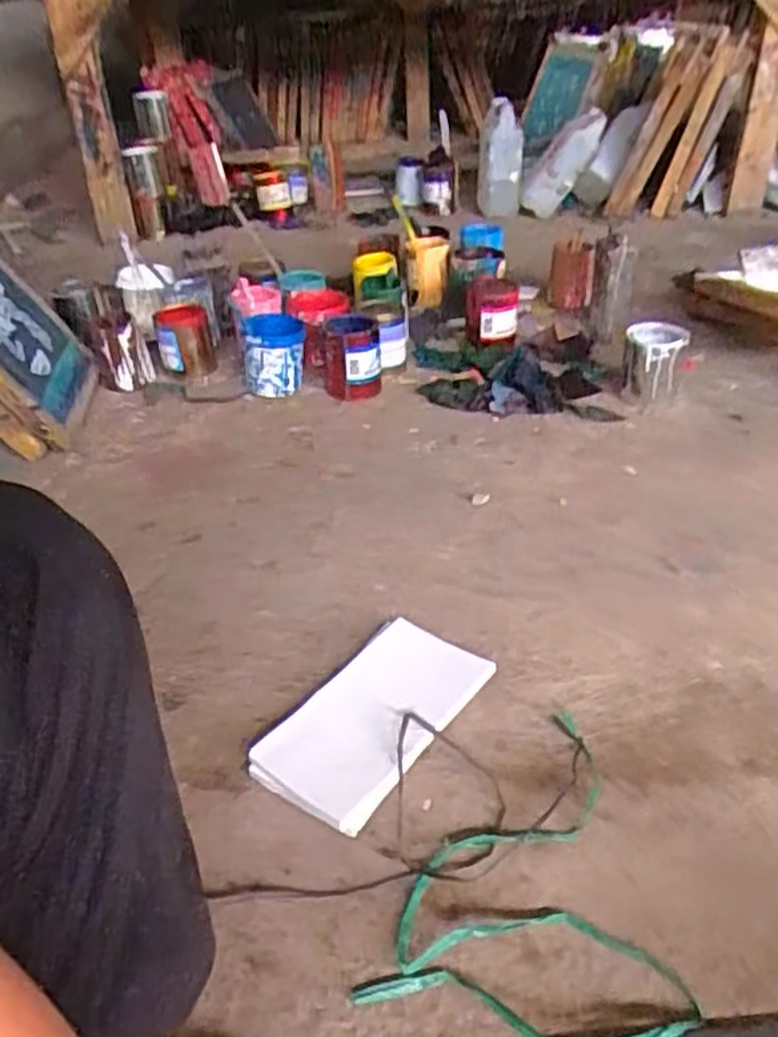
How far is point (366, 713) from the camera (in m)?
0.868
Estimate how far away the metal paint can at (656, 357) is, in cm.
146.2
